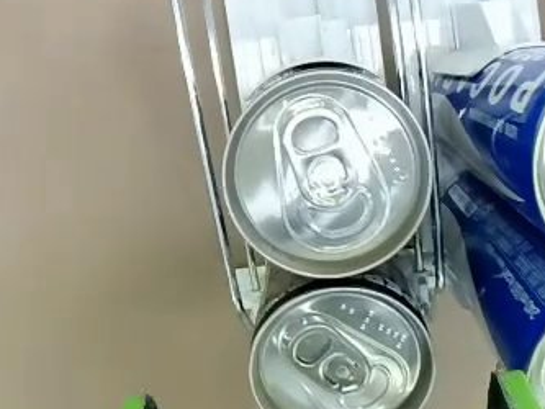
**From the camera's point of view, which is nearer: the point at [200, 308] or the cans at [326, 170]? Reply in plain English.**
In the comparison between the point at [200, 308] and the cans at [326, 170], the closer to the camera is the cans at [326, 170].

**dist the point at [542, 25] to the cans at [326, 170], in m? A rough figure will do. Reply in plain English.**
The direct distance between the point at [542, 25] and the cans at [326, 170] works out to 0.16 m.

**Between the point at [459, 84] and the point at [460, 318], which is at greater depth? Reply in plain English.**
For the point at [459, 84] versus the point at [460, 318], the deeper object is the point at [460, 318].

